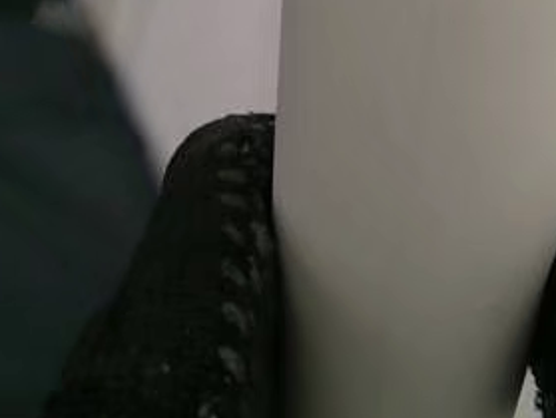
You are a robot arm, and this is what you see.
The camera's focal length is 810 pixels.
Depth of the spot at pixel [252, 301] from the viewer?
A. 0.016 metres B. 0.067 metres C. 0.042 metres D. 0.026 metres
B.
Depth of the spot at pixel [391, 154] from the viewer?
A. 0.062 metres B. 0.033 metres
A.
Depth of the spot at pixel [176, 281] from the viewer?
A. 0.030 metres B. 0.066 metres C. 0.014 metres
B.
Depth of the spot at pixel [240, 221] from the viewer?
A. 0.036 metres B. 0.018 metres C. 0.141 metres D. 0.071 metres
D.
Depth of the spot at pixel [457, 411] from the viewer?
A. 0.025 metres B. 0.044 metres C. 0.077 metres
C.
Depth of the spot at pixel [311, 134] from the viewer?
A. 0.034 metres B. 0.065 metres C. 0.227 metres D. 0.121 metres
B.
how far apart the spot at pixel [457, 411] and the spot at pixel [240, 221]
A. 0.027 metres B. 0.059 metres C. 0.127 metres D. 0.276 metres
A.
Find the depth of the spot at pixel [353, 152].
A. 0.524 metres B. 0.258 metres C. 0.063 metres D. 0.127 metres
C.
